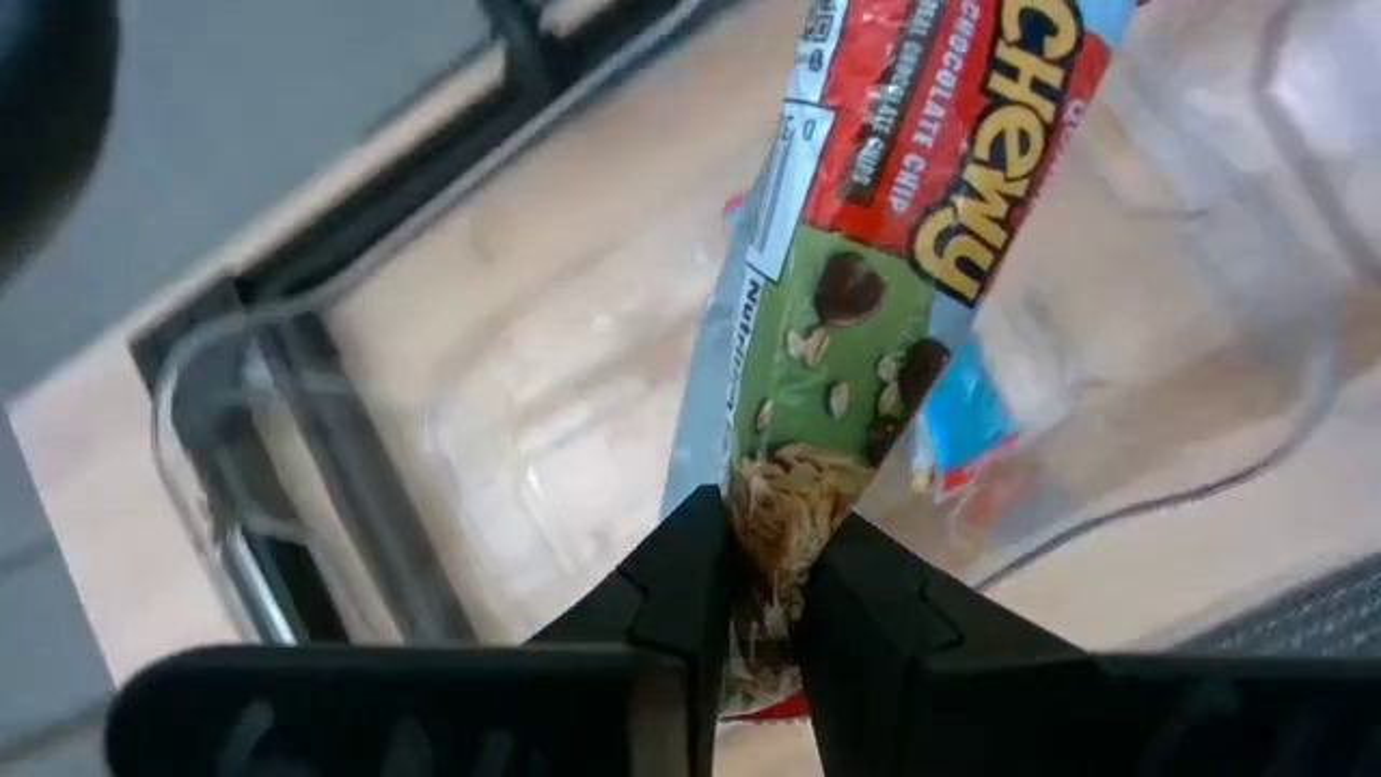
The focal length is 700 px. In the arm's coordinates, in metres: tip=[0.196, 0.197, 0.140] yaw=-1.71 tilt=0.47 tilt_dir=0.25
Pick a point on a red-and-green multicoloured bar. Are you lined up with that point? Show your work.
Red-and-green multicoloured bar: at (907, 216)
Spot straight below the gripper: (760, 517)
Offset right in the picture ≈ 0.019 m
Offset up in the picture ≈ 0.033 m
Picture right, in the arm's axes = (cos(yaw), sin(yaw)) = (cos(-1.71), sin(-1.71)) = (-0.139, -0.990)
Picture up, in the arm's axes = (-sin(yaw), cos(yaw)) = (0.990, -0.139)
Move = offset right × picture right + offset up × picture up = 0.019 × (-0.139, -0.990) + 0.033 × (0.990, -0.139) = (0.030, -0.023) m
Target = tip + move = (0.196, 0.197) + (0.030, -0.023) = (0.226, 0.174) m
Distance to move = √(0.030² + (-0.023)²) = 0.038 m
Lined up (within 0.02 m)? 0.038 ≥ 0.02, so no
